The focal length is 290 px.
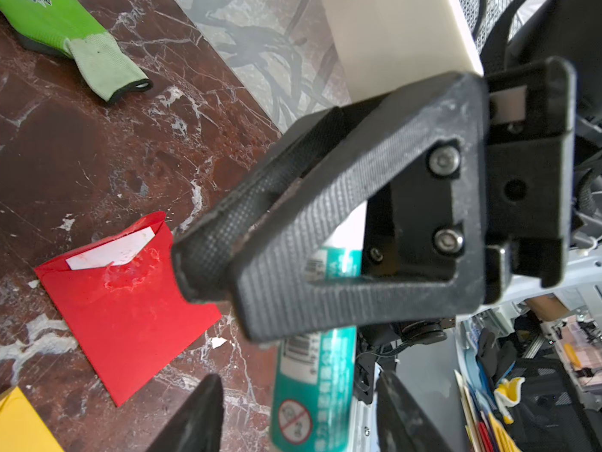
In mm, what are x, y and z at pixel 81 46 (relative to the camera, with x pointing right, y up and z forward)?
(-234, 179, 306)

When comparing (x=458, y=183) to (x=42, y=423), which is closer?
(x=458, y=183)

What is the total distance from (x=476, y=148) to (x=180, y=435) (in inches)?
4.13

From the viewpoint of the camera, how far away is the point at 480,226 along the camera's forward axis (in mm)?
88

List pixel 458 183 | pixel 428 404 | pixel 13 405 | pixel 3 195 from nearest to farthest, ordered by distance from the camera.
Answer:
pixel 458 183 < pixel 13 405 < pixel 3 195 < pixel 428 404

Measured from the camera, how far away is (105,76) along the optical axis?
311 mm

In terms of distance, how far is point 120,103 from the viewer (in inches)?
12.72

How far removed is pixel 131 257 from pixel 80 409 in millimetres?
108

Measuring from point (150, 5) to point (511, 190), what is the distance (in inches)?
21.89

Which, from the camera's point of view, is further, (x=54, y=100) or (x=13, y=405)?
(x=54, y=100)

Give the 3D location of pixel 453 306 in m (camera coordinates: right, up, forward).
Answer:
(0.045, -0.022, 0.085)

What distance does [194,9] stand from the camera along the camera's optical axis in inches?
22.85

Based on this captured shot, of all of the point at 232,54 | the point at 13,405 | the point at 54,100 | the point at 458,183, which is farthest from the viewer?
the point at 232,54

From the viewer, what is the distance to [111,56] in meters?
0.329

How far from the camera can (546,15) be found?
128 mm

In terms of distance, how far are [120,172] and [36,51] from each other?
13.1cm

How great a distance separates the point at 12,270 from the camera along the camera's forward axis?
198 millimetres

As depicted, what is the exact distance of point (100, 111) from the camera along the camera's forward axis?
301mm

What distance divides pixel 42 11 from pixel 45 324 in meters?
0.290

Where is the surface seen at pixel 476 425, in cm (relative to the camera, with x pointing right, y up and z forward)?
(34.3, -36.4, 56.4)

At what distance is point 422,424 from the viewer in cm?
7.2

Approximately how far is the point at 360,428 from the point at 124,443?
278 mm

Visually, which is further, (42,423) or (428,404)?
(428,404)
